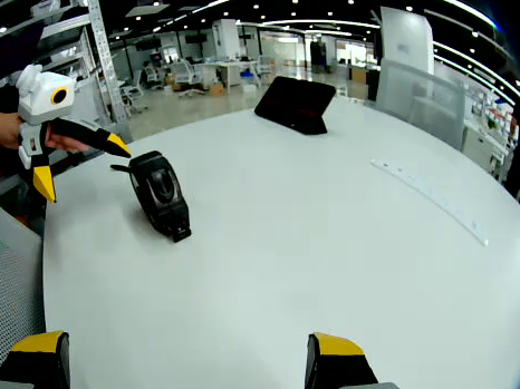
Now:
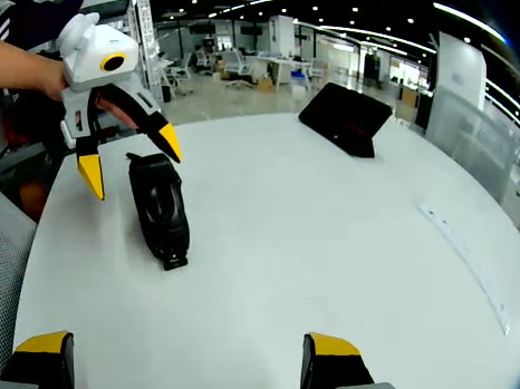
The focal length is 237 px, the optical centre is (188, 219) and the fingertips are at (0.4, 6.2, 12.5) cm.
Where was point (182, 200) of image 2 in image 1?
[178, 184]
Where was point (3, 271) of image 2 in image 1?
[22, 281]
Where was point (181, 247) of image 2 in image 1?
[183, 221]
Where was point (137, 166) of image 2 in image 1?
[138, 163]
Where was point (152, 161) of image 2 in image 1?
[148, 157]
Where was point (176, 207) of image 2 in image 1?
[175, 190]
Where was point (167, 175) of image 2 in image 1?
[164, 164]
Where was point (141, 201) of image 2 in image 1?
[145, 187]
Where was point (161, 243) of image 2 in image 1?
[167, 221]
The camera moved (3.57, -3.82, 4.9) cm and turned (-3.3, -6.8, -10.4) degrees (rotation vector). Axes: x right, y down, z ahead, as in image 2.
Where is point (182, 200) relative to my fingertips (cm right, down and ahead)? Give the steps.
Same point in image 1: (178, 184)
Lens distortion: small
With the camera's turn undone = (178, 184) rotated by (3.3, 6.8, 10.4) degrees = (214, 171)
Shift in x = 214 - 182 = 32 px
Pixels from centre = 214 - 188 = 26 px
Depth = (focal length × move right - pixels from centre × move ahead) / shift = (237 × 3.57 - 26 × 4.9) / 32 = (846.09 - 127.4) / 32 = 718.69 / 32 = 22.5 cm
Right of the camera = (x - centre x) × depth / focal length = (182 - 188) × 22.5 / 237 = -0.6 cm
Down from the camera = (y - centre y) × depth / focal length = (200 - 219) × 22.5 / 237 = -1.8 cm
Offset = (right, down, depth) - fingertips = (-0.6, -1.8, 22.5) - (0.4, 6.2, 12.5) = (-1.0, -8.0, 10.0) cm
Between the fingers? no
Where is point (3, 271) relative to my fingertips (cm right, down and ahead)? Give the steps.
Same point in image 1: (22, 281)
Lens distortion: too large to triangulate
Depth ≈ 22.8 cm
Right of the camera ≈ -23.4 cm
Down from the camera ≈ 6.5 cm
Offset = (right, down, depth) - fingertips = (-23.4, 6.5, 22.8) - (0.4, 6.2, 12.5) = (-23.8, 0.3, 10.3) cm
Between the fingers? no
